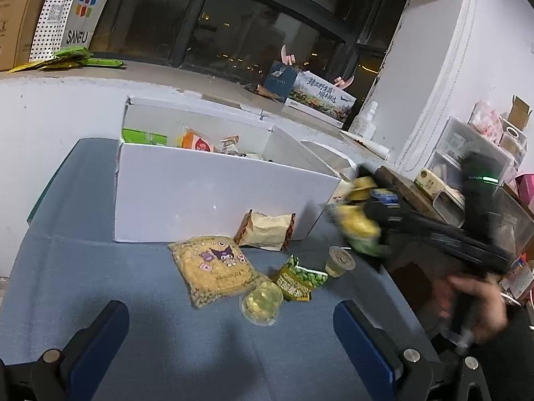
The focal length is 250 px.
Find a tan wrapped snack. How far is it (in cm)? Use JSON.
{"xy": [265, 229], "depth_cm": 31.1}
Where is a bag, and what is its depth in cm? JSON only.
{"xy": [358, 217], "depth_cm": 23.6}
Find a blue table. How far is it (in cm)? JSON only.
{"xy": [197, 374], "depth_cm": 18.2}
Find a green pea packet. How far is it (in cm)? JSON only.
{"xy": [298, 281], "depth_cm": 26.6}
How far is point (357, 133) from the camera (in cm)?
81.6
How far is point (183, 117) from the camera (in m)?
0.383
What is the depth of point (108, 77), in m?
0.390
